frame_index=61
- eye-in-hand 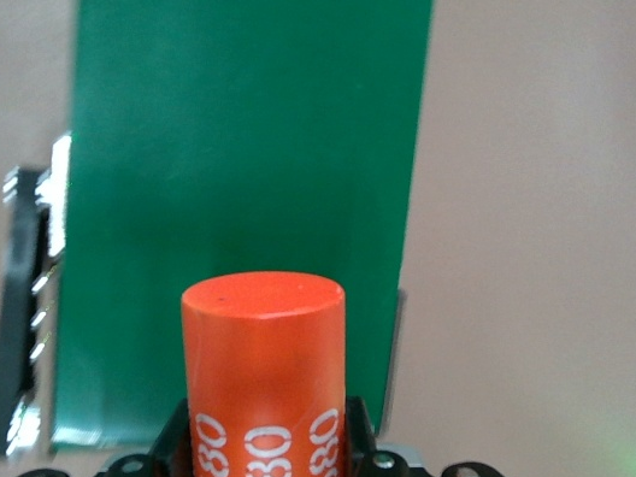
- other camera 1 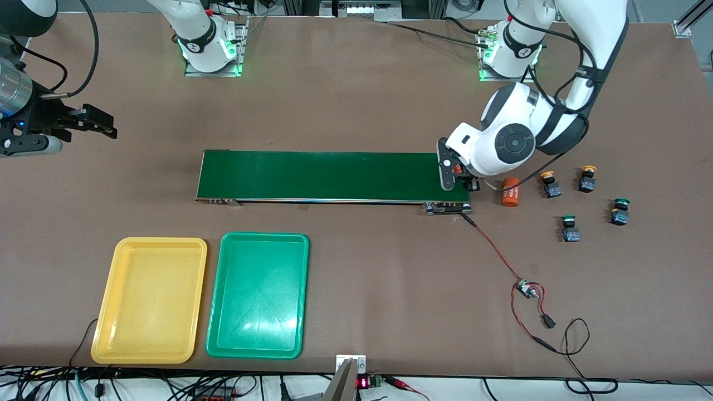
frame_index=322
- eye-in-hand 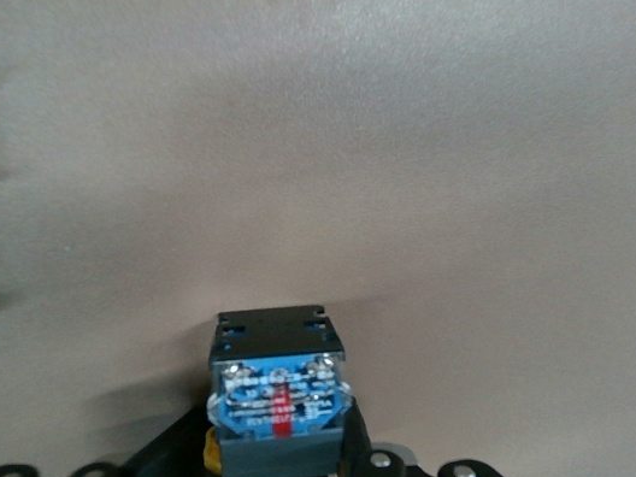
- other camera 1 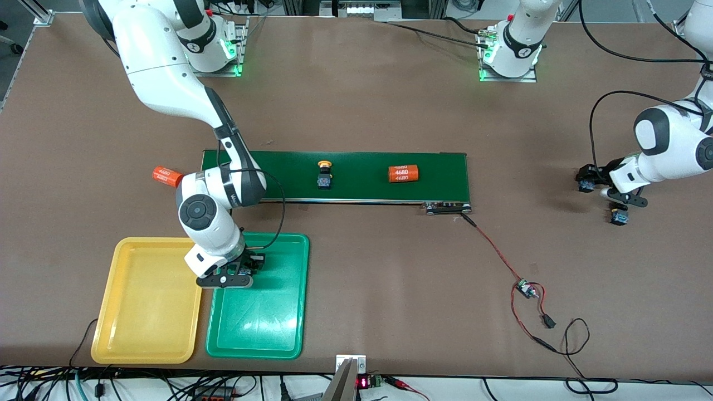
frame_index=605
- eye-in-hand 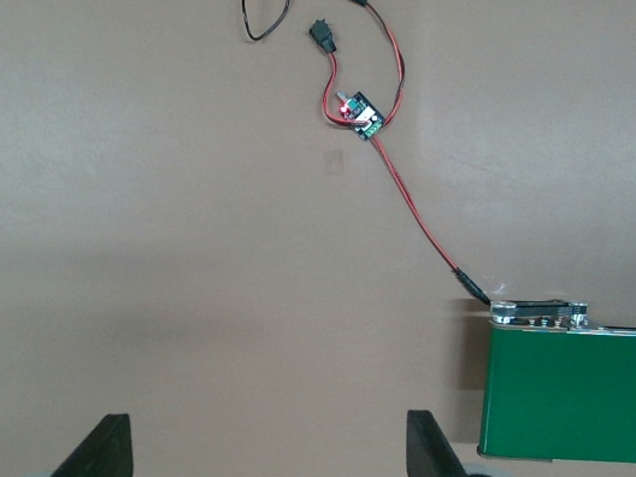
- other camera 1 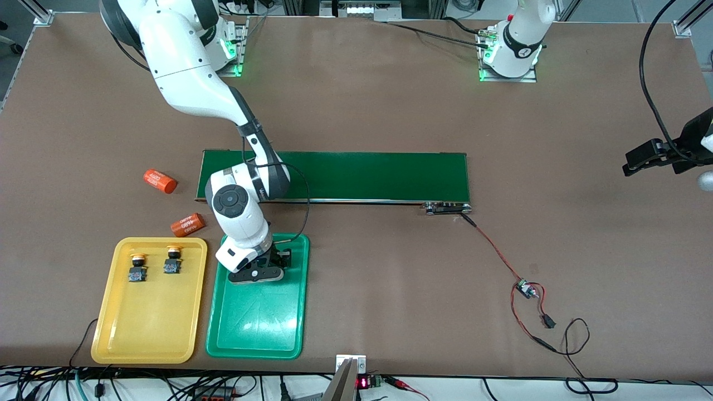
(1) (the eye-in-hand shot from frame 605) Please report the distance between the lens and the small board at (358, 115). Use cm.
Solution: Roughly 55.5 cm from the viewpoint.
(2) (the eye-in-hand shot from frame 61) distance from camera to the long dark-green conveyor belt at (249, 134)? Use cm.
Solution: About 19.8 cm from the camera.
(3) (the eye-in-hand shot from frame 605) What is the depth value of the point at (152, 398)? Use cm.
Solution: About 58.8 cm.
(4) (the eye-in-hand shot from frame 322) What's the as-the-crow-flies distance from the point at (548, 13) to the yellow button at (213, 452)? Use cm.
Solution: ~15.4 cm
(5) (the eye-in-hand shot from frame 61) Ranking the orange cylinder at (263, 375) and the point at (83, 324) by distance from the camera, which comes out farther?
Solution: The point at (83, 324), by depth.
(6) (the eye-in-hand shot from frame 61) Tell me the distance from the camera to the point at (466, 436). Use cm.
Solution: Depth: 34.0 cm.
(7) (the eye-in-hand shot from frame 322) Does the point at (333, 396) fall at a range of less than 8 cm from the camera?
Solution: No.
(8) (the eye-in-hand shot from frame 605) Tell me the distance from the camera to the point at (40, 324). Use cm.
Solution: Maybe 57.5 cm.
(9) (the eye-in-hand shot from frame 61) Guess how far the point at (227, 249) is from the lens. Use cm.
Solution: The point at (227, 249) sits about 20.1 cm away.
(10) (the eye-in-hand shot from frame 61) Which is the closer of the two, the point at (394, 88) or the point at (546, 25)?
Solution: I'd say the point at (394, 88).
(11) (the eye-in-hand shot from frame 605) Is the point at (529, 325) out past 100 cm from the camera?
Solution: No.
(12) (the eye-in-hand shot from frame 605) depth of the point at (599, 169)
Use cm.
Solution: Around 57.5 cm.
